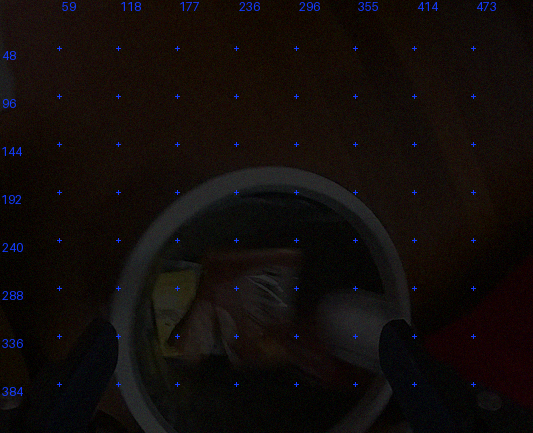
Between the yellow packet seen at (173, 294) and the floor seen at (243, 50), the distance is 40.7 cm.
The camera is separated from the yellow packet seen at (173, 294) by 42.2 cm.
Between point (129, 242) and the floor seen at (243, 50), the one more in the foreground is point (129, 242).
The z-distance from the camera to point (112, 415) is 44.3 cm.
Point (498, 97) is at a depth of 86.5 cm.
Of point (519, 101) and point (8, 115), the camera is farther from point (519, 101).
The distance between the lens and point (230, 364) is 42.7 cm.
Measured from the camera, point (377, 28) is 70.6 cm away.
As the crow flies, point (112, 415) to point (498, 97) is 114.3 cm.
